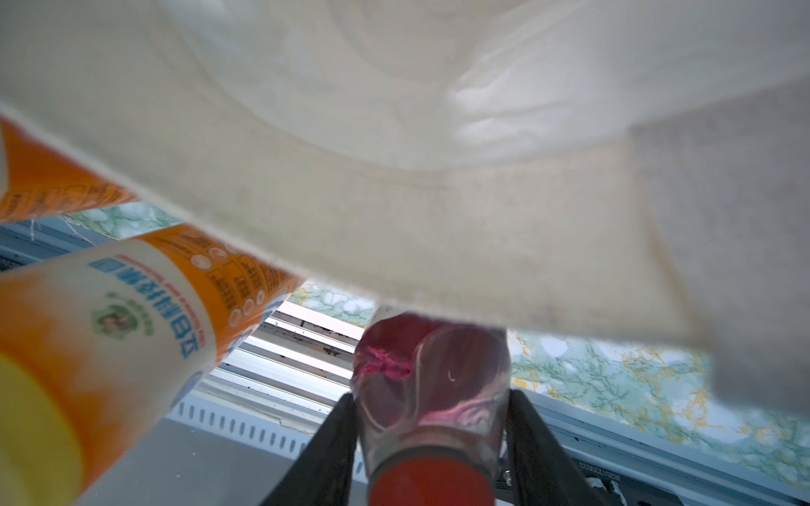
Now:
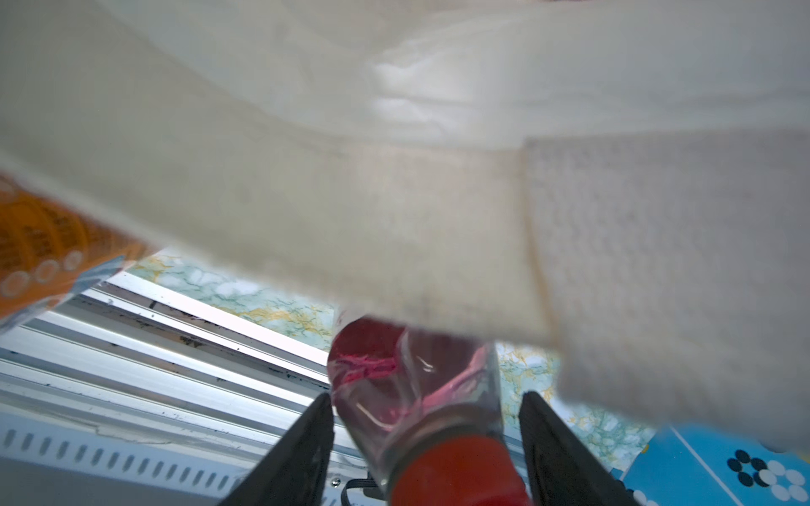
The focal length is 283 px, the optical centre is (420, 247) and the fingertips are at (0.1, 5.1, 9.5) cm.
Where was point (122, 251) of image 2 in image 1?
[285, 286]
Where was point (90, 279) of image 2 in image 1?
[270, 310]
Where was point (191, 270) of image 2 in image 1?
[325, 293]
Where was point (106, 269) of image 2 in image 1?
[277, 301]
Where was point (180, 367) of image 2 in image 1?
[326, 372]
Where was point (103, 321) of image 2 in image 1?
[274, 339]
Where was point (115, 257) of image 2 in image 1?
[281, 291]
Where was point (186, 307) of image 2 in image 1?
[324, 323]
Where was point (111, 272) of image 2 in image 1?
[280, 303]
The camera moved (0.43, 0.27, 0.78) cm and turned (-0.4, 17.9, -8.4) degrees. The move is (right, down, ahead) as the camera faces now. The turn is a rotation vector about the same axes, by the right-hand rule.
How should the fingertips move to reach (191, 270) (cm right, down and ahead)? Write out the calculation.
In image 1: (325, 293)
Lens distortion: small, but non-square pixels can throw off triangulation
Depth ≈ 20.6 cm
Right of the camera ≈ -16.8 cm
Down from the camera ≈ 1.5 cm
Offset = (right, down, depth) − fingertips = (-16.8, 1.5, 20.6) − (0.1, 5.1, 9.5) = (-16.9, -3.6, 11.1) cm
Between the fingers? no
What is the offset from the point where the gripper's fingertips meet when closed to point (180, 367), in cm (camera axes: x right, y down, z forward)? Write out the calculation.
In image 1: (326, 372)
Lens distortion: small, but non-square pixels can throw off triangulation
Depth ≈ 22.5 cm
Right of the camera ≈ -19.2 cm
Down from the camera ≈ 8.9 cm
Offset = (right, down, depth) − fingertips = (-19.2, 8.9, 22.5) − (0.1, 5.1, 9.5) = (-19.3, 3.8, 13.0) cm
Between the fingers? no
